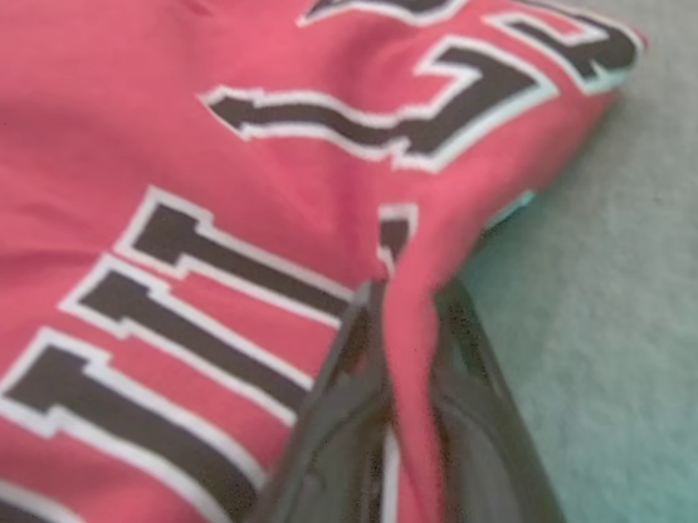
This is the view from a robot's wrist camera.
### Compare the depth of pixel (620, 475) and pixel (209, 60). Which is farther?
pixel (209, 60)

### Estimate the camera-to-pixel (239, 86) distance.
0.120 m

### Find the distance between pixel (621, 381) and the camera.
0.087 m

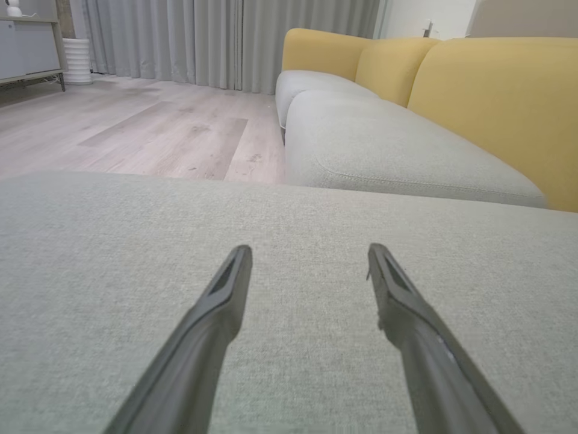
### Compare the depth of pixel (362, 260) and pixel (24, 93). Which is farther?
pixel (24, 93)

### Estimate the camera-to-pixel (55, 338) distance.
0.164 m

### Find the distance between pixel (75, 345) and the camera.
0.162 m

